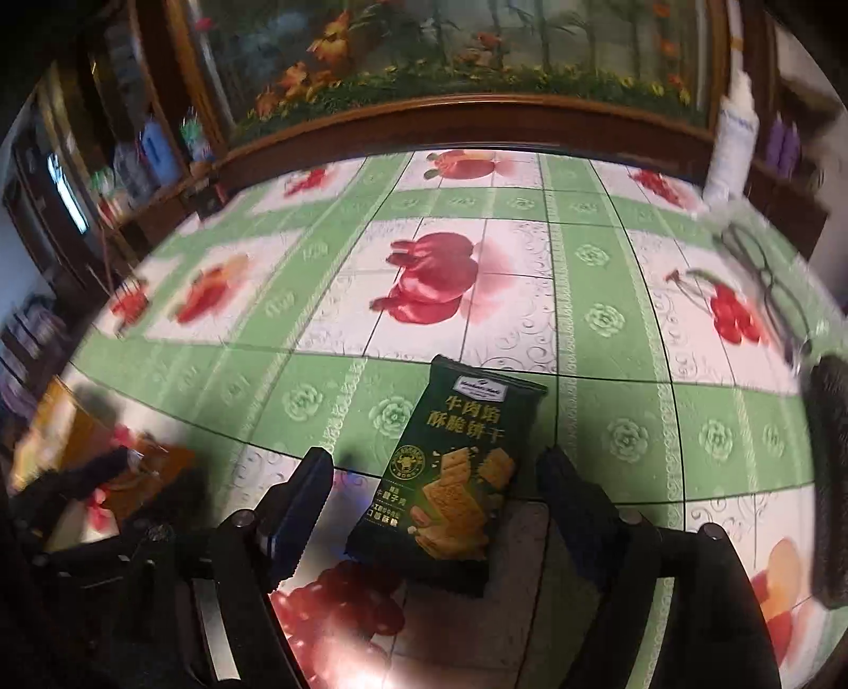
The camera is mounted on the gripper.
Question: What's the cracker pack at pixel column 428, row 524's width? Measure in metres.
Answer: 0.043 m

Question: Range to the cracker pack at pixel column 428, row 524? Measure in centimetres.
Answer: 9.9 cm

